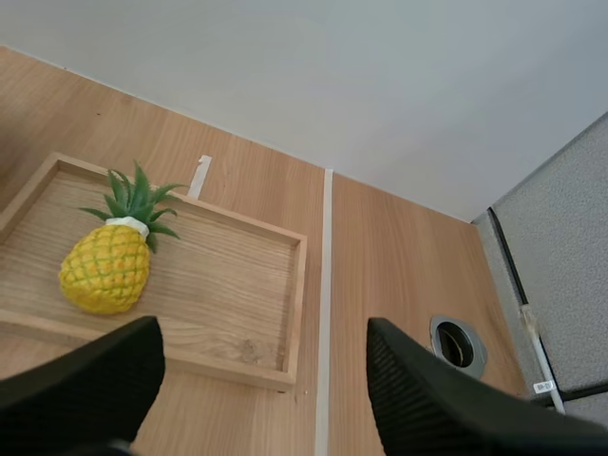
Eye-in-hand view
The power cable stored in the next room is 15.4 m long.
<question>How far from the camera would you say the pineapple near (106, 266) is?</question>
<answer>25.6 centimeters.</answer>
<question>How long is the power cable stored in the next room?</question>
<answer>The power cable is 15.4 m long.</answer>
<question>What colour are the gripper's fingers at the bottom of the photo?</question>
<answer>The gripper's fingers are black.</answer>
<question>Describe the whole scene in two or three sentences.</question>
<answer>A toy-like yellow pineapple with green leaves lies in a shallow wooden tray on a wood-grain table. Dark gripper fingers reach in from the bottom of the view, and a round opening is set into the table on the right. A pale wall or panel stands behind the table, with a grey panel at the far right.</answer>
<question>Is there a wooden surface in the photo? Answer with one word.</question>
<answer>Yes</answer>
